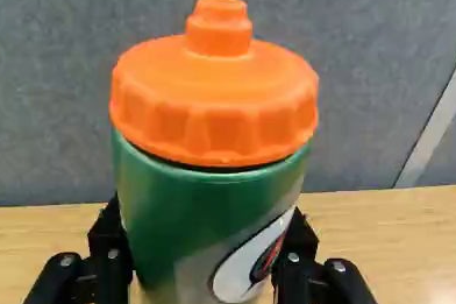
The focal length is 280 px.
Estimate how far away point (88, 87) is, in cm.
33.8
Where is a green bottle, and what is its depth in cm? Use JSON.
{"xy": [213, 114], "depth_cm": 6.4}
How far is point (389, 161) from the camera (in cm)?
46.1
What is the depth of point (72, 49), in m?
0.31
